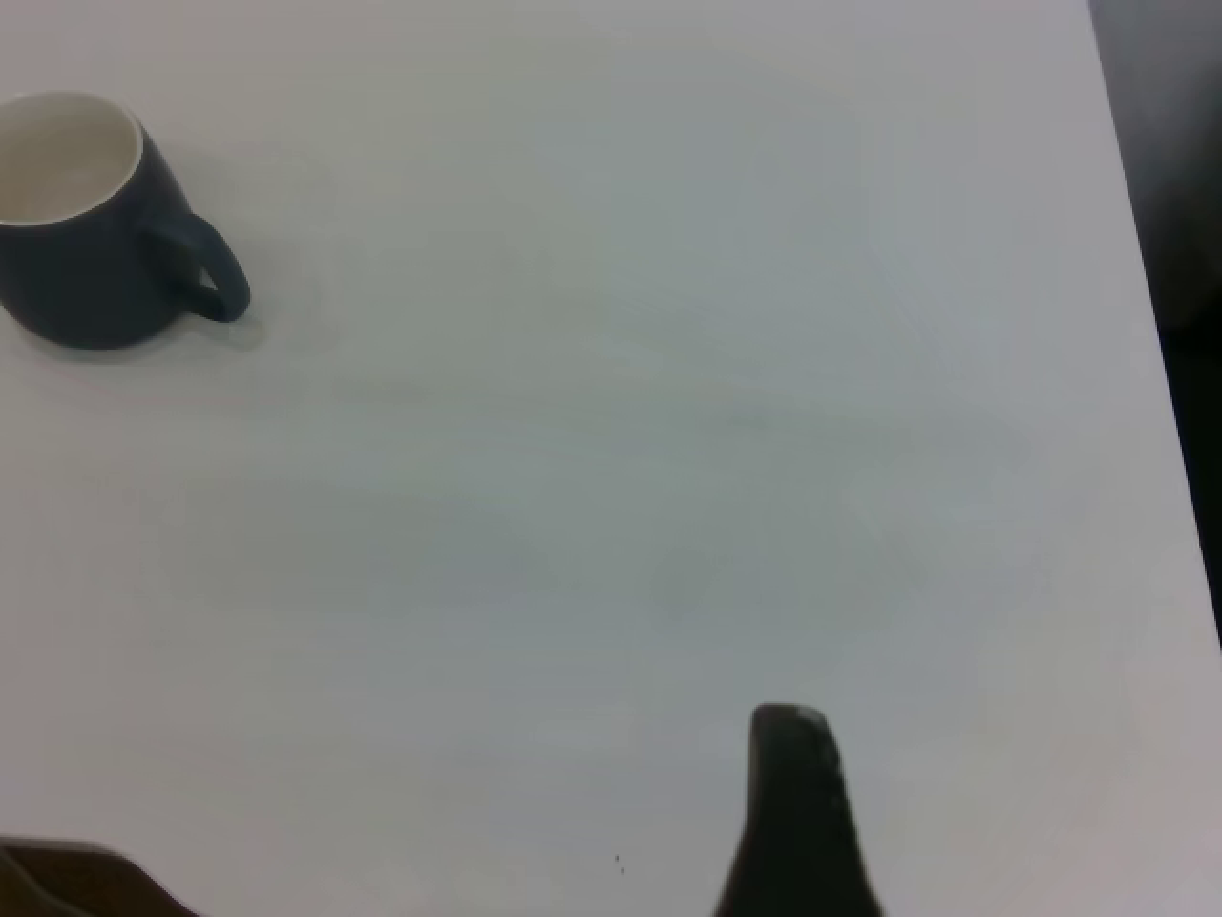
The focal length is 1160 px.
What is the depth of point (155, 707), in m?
0.48
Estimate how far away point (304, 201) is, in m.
0.60
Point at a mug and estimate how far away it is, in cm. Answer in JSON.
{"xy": [88, 232], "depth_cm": 49.0}
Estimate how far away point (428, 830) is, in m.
0.45
